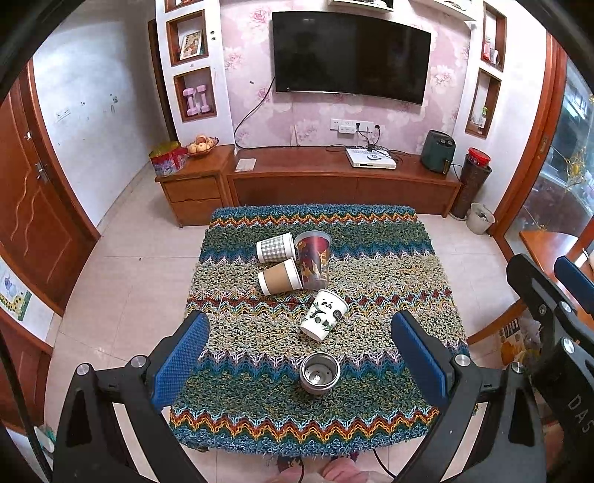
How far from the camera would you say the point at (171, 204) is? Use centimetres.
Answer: 143.2
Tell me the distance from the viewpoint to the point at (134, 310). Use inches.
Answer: 45.1
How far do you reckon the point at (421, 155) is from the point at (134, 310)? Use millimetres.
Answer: 2344
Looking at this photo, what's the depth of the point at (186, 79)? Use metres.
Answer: 1.135
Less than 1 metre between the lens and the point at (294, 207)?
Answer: yep
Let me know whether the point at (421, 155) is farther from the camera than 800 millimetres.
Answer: yep
